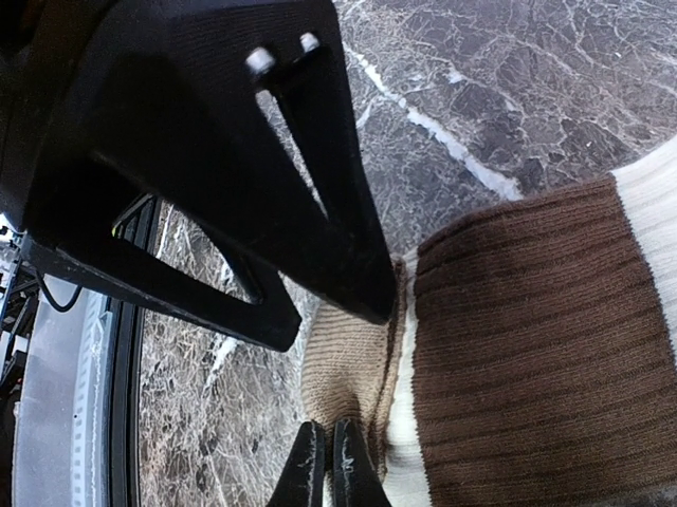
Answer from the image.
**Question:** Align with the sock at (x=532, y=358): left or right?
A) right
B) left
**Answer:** A

